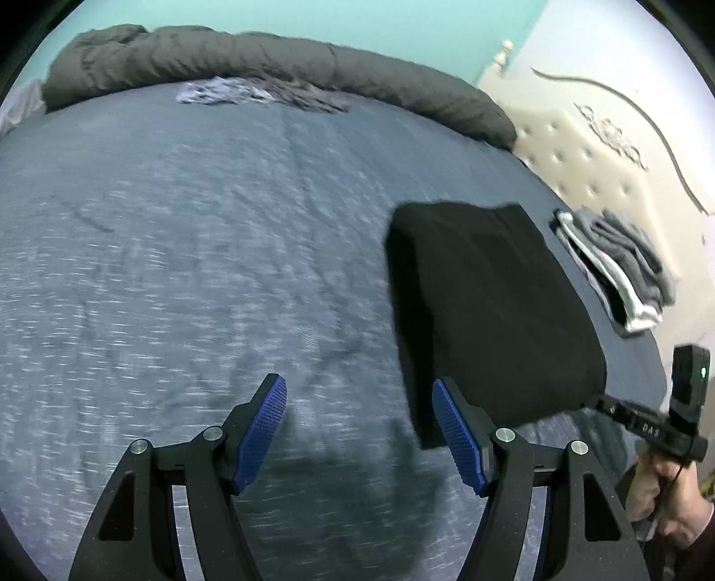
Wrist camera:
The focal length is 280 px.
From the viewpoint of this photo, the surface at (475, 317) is 19.5 cm away.
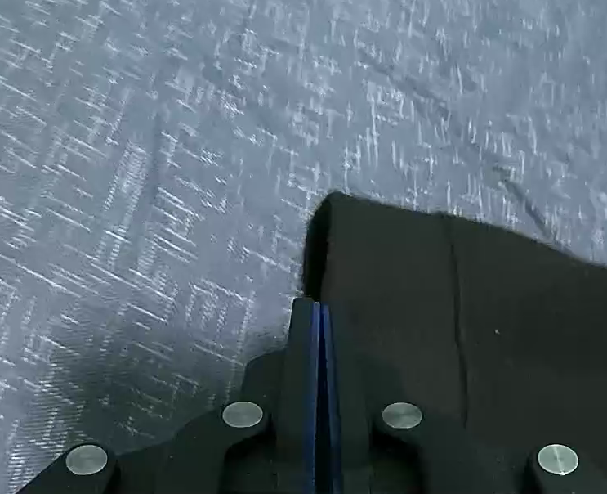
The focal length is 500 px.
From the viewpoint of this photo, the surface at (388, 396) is 9.1 cm away.
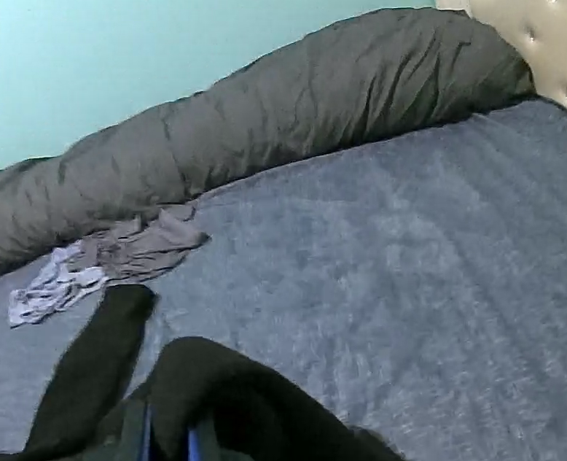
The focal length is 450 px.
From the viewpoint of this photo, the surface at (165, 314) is 69.5 cm away.
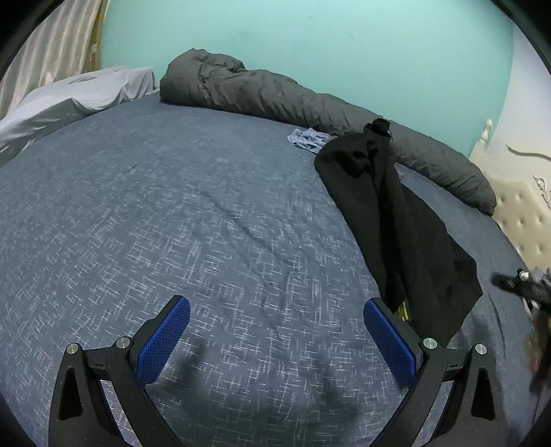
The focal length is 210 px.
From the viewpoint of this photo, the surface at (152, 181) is 29.7 cm away.
